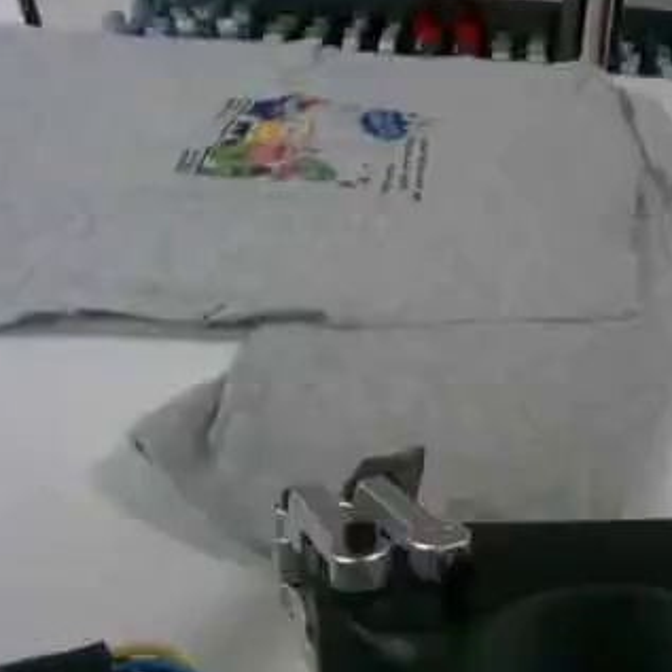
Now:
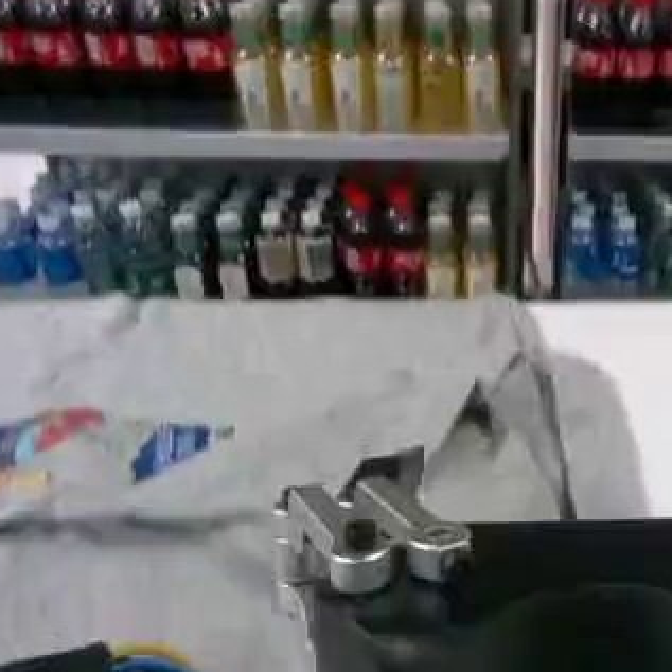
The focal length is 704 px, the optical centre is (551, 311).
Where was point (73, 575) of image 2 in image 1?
[347, 166]
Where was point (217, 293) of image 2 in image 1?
hidden
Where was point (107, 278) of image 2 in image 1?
hidden
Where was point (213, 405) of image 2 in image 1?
[398, 105]
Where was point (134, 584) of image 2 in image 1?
[386, 172]
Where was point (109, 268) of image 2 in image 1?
hidden
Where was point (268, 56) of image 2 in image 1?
out of view
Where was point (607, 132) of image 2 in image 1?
out of view
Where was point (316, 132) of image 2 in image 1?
out of view
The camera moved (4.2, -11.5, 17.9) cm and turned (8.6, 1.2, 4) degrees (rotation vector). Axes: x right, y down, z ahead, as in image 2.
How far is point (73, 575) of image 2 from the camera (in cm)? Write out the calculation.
Match in image 1: (347, 166)
Lens distortion: too large to triangulate
Depth by eye: about 26.5 cm
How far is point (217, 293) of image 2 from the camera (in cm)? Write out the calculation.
Match in image 1: hidden, so can't triangulate
Depth by eye: about 124.3 cm
